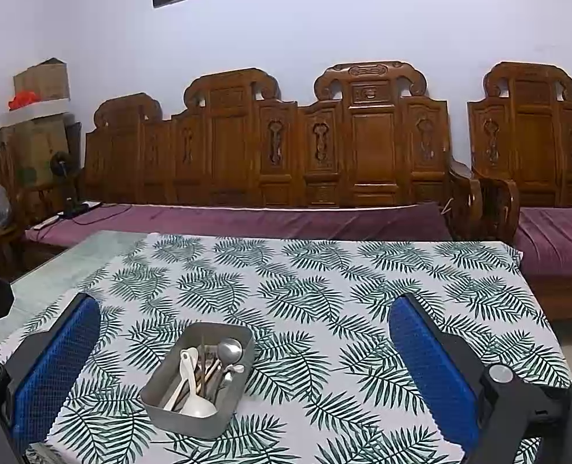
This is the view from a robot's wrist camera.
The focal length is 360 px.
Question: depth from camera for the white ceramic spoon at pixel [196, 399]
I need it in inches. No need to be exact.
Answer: About 19in from the camera.

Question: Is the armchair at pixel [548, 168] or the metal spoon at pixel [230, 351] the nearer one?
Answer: Going with the metal spoon.

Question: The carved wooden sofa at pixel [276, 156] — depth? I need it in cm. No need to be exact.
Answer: The carved wooden sofa at pixel [276, 156] sits about 169cm away.

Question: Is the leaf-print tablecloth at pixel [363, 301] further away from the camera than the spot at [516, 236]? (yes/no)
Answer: No

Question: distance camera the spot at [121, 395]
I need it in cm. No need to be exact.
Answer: The spot at [121, 395] sits about 50cm away.

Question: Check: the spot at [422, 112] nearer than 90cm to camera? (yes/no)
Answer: No

